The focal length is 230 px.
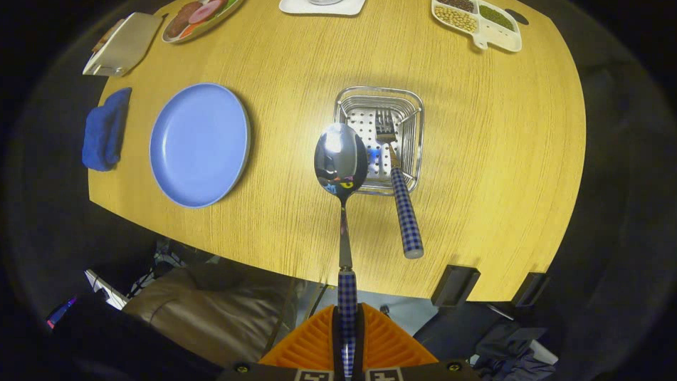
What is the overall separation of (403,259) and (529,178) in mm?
241

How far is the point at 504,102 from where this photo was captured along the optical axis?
0.25m

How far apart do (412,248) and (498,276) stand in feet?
0.94

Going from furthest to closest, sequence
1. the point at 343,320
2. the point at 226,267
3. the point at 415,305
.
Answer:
the point at 415,305, the point at 226,267, the point at 343,320

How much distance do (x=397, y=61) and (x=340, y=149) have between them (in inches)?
8.46

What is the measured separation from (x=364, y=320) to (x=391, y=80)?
0.30 meters

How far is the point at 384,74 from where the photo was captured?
271 millimetres

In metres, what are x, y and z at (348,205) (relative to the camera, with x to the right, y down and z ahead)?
(0.013, 0.022, 0.305)

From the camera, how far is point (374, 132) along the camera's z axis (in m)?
0.28

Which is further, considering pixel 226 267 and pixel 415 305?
pixel 415 305

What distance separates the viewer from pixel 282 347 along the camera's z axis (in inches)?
3.08

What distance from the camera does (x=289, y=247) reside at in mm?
324

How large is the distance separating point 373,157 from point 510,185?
20.4 cm

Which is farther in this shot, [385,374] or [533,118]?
[533,118]

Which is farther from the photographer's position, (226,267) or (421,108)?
(226,267)

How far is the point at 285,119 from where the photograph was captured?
29.6cm

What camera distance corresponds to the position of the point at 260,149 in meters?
0.31

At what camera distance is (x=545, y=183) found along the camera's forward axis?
10.09 inches

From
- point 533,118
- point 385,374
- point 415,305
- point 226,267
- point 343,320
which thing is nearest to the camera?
point 385,374

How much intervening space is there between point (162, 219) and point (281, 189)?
0.869ft

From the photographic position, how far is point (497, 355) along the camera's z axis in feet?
1.42

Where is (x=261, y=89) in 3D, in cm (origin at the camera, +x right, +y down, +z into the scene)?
(-10.9, -16.8, 29.2)

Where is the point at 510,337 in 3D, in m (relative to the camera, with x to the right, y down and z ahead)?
(0.532, 0.499, 0.426)
